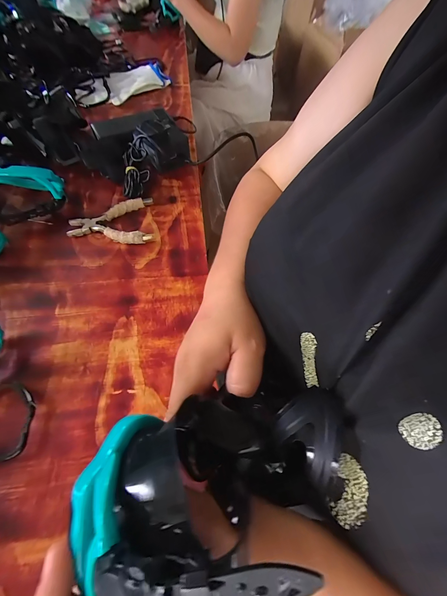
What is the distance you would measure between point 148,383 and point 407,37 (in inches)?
13.68

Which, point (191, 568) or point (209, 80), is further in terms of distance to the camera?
point (209, 80)

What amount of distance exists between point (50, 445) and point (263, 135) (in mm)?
948

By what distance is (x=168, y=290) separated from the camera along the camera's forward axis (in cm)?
34.3

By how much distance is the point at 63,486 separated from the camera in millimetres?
233

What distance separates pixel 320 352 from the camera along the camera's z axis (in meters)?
0.172

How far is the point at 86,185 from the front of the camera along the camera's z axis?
437 millimetres

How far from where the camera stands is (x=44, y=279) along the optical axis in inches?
13.67

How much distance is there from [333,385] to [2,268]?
17.18 inches

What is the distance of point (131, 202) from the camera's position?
408mm

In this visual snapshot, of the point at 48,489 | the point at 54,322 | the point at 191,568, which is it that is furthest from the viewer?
the point at 54,322

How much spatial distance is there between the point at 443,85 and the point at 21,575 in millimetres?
443

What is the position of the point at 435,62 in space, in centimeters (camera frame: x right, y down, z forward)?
(11.3, -12.6, 13.5)

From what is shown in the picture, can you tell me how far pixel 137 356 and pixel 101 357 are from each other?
42 mm

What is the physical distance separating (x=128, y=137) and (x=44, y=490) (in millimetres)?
527

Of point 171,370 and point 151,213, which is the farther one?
point 151,213

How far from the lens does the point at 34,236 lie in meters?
0.383

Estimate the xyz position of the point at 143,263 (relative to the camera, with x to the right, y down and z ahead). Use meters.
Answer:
(-0.115, -0.050, 0.365)

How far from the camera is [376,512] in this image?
0.413ft

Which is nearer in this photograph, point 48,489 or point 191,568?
point 191,568

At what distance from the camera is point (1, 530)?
0.218 m

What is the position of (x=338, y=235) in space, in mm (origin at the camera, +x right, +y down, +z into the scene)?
(74, -40, 162)

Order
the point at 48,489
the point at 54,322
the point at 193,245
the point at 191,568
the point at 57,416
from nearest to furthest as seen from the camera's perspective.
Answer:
the point at 191,568
the point at 48,489
the point at 57,416
the point at 54,322
the point at 193,245
